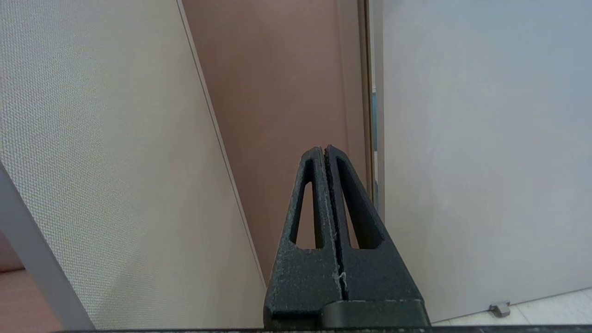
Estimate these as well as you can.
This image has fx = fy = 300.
### In the actual world, the spot at 137,230 is how far from the beige cabinet at 101,162?
A) 7 centimeters B) 2 centimeters C) 4 centimeters D) 11 centimeters
A

### What's the depth of the pinkish wall at 278,92 in this frame?
A) 31 centimeters B) 16 centimeters C) 108 centimeters D) 58 centimeters
D

### The door at 476,139 — depth?
A) 56 centimeters B) 117 centimeters C) 27 centimeters D) 13 centimeters
A

### The beige cabinet at 101,162 is it farther from camera than the spot at 264,48?
A) No B) Yes
A

### Can you estimate how far the pinkish wall at 278,92 is from the door at 476,139?
A) 39 centimeters B) 8 centimeters C) 18 centimeters
A

### In three-dimensional space, how far apart are the spot at 360,45 and the spot at 239,79?
A) 23 centimeters B) 15 centimeters C) 35 centimeters
A

### Looking at this photo, what's the depth of the spot at 360,45?
A) 5 centimeters B) 23 centimeters C) 11 centimeters D) 51 centimeters
D

